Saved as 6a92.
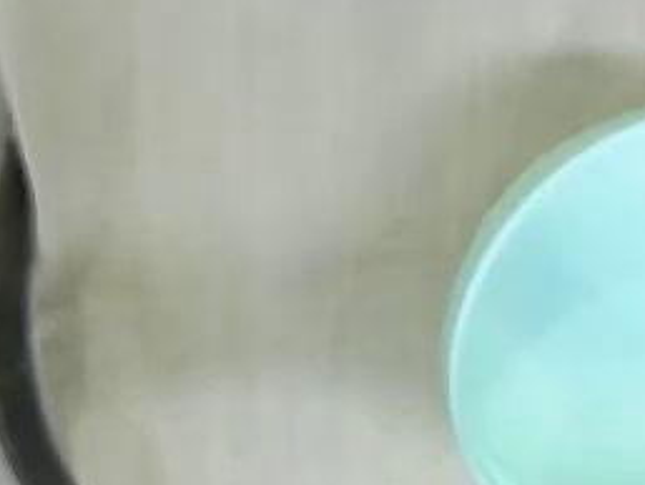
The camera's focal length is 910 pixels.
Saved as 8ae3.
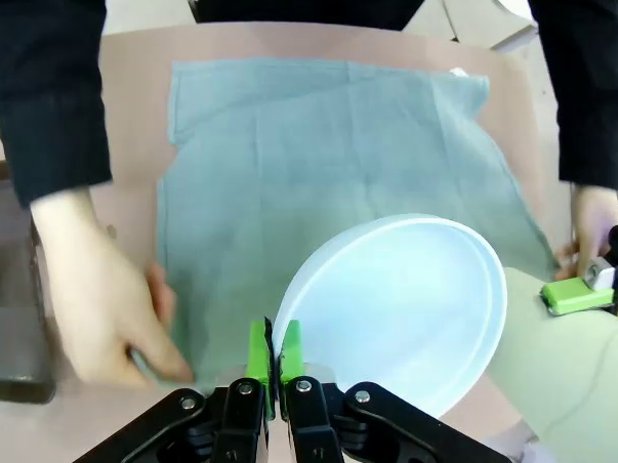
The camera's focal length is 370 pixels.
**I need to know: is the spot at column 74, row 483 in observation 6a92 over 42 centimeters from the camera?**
No.

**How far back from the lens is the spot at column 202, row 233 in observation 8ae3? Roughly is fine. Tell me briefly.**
Approximately 39 centimeters.

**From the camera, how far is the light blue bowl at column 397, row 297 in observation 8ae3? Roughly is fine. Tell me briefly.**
18 centimeters.

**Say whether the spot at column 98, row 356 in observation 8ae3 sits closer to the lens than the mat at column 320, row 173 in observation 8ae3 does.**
Yes.

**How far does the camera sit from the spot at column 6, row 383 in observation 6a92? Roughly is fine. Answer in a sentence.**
That's 20 centimeters.

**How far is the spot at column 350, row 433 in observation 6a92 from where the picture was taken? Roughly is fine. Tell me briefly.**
Somewhere near 25 centimeters.

